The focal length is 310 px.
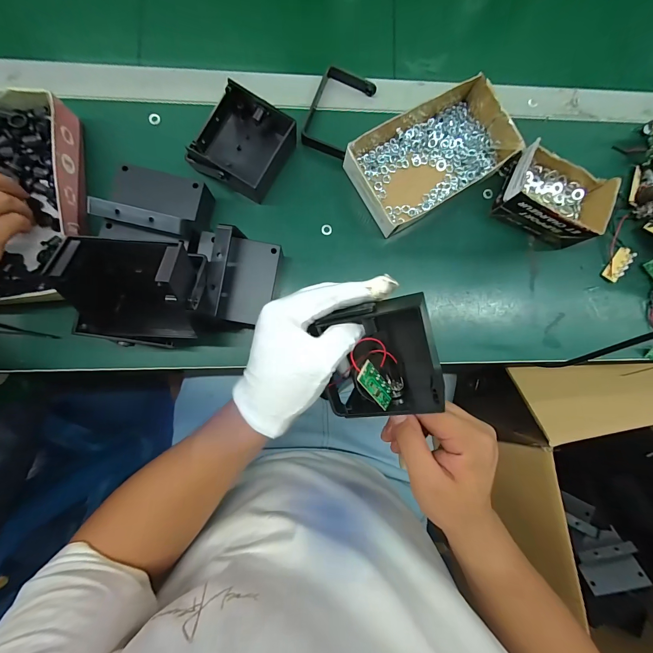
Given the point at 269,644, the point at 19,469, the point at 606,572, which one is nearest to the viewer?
the point at 269,644

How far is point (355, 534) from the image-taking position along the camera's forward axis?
29.1 cm

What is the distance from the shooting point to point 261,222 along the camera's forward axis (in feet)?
1.140

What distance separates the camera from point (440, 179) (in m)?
0.365

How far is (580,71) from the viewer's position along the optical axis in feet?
1.593

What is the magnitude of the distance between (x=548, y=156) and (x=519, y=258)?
116mm

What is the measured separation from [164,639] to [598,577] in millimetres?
622

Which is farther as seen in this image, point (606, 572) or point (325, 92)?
point (606, 572)

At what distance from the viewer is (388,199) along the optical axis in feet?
1.188

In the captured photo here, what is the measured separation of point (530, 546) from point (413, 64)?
2.033 feet

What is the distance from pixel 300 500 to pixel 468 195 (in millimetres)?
396

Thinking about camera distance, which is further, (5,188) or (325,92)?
(325,92)

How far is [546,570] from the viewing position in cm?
38.2

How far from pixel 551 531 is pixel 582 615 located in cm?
9.5

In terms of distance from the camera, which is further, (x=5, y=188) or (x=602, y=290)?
(x=602, y=290)

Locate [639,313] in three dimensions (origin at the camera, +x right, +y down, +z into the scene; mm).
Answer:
(383, -16, 377)

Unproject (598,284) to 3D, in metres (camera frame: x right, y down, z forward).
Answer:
(0.328, -0.051, 0.373)

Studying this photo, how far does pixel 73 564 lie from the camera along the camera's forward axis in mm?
254

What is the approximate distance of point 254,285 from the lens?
1.034 ft

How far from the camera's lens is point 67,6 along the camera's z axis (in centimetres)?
56.9

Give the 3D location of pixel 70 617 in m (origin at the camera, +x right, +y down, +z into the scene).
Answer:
(-0.167, 0.190, 0.201)

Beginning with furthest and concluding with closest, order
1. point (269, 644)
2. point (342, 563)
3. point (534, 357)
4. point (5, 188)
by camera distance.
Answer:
point (534, 357) → point (5, 188) → point (342, 563) → point (269, 644)

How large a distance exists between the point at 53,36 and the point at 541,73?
0.880 meters
